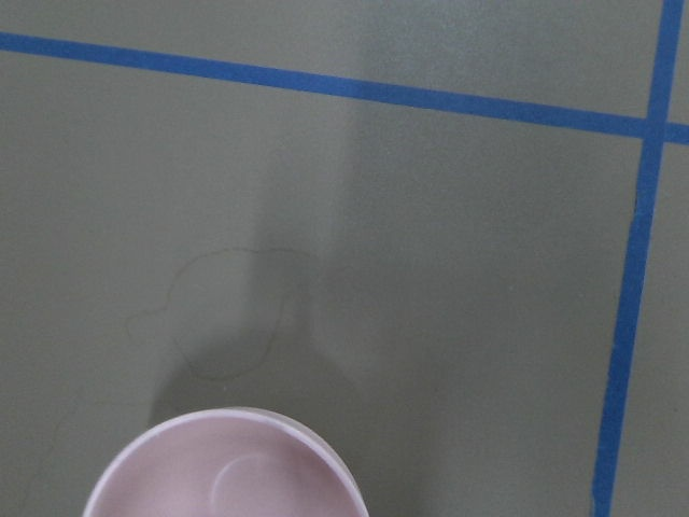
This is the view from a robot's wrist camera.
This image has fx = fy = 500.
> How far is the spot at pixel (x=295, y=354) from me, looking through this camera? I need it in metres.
~0.249 metres.
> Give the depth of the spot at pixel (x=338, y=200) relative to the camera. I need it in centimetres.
~25.0 centimetres.
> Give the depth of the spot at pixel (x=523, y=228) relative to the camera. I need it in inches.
~9.5 inches.
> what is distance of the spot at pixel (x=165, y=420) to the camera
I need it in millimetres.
~252 millimetres.
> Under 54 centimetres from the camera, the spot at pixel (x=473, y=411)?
Yes.
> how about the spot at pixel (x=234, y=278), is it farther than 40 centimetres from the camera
No.
